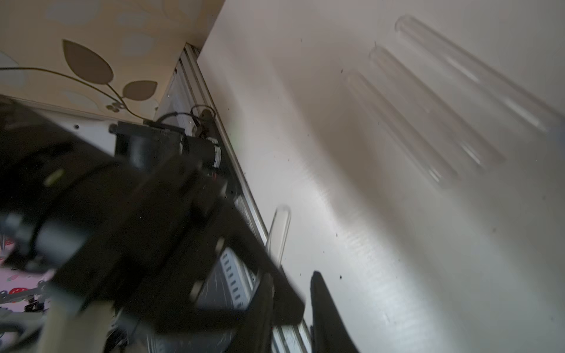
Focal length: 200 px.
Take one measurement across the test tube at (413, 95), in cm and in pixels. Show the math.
Physical size ≈ 14.9 cm
Opposite edges: (369, 54), (491, 167)
Size in the image = √((491 - 369)² + (167 - 54)²) = 166 px
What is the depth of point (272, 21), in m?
0.312
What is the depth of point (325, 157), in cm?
24.5
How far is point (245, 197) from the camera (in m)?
0.331
